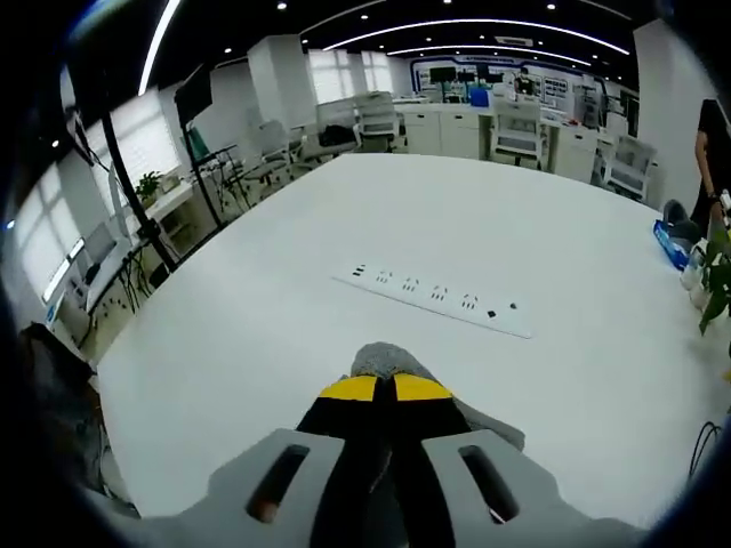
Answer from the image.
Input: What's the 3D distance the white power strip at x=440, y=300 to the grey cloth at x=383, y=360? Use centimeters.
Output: roughly 20.1 centimetres
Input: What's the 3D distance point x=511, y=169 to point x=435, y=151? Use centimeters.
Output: roughly 193.3 centimetres
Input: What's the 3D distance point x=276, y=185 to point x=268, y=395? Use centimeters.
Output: roughly 324.3 centimetres
